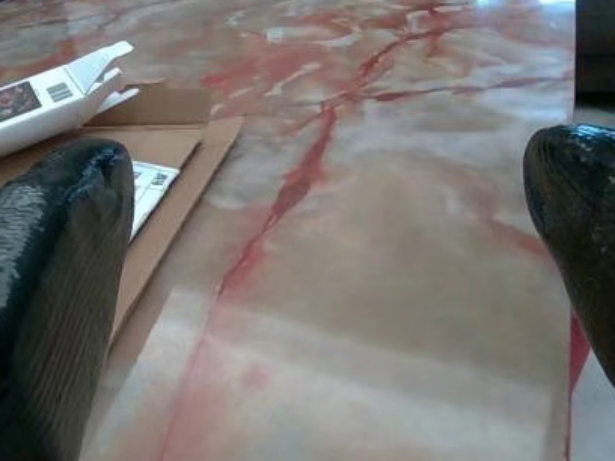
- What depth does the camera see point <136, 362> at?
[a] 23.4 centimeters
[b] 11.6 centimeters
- [a]
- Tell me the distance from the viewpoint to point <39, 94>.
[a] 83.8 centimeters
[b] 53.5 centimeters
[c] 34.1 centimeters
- [c]
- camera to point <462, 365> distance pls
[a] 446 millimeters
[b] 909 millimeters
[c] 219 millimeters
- [c]
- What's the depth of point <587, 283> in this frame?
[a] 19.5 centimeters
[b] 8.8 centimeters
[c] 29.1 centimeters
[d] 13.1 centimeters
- [b]
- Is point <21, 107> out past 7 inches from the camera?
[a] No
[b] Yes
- [b]
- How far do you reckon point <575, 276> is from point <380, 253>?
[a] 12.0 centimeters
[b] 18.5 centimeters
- [b]
